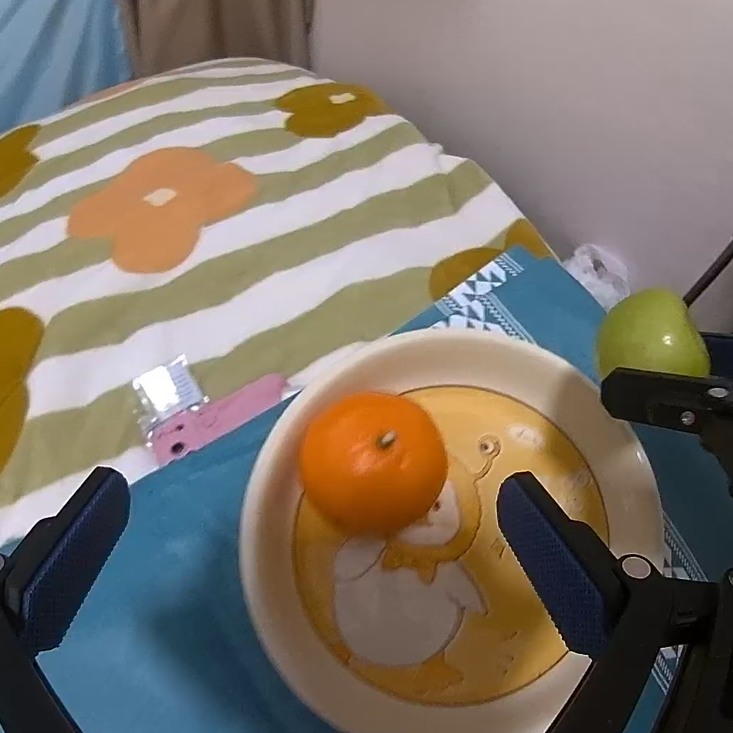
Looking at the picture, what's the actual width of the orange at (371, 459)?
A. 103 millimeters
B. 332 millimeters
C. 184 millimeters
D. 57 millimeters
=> D
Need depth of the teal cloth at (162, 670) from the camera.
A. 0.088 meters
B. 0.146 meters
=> B
